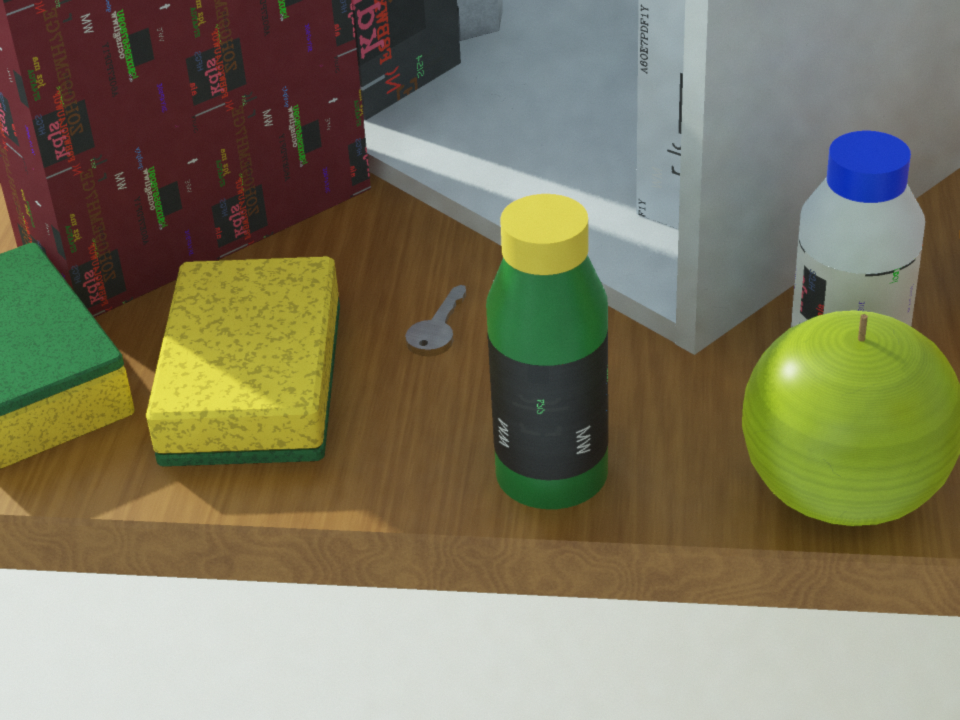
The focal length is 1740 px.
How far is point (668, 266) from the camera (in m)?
0.749
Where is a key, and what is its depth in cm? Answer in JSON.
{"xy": [435, 329], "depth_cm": 73.4}
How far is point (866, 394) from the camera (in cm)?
59.2
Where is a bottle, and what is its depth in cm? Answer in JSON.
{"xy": [548, 356], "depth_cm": 60.5}
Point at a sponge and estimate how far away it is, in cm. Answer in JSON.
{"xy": [246, 363], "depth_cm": 68.5}
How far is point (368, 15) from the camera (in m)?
0.824
